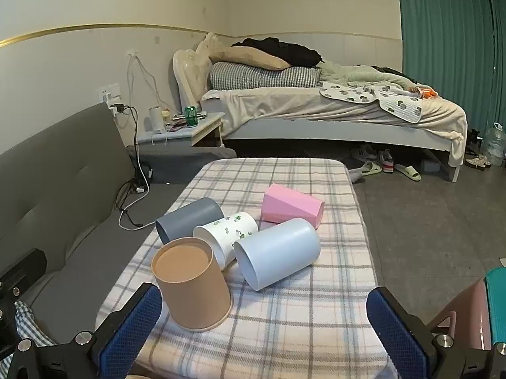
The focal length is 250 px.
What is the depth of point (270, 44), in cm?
161.1
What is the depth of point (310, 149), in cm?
198.5
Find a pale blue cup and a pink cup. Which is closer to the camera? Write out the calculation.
Pale blue cup: at (277, 252), depth: about 30.1 cm
Pink cup: at (291, 207), depth: about 40.1 cm
Compare the depths: 30.1 < 40.1
Closer to the camera: pale blue cup
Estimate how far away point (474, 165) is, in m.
1.75
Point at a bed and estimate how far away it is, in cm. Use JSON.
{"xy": [325, 111], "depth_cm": 150.2}
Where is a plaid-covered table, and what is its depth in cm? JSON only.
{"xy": [305, 330], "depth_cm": 26.6}
